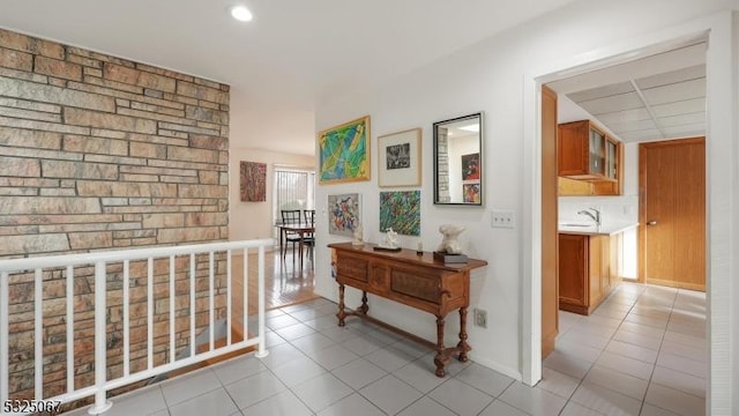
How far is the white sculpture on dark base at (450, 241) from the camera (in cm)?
225.0
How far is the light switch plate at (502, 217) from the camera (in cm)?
220.1
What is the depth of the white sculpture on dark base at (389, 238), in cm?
271.7
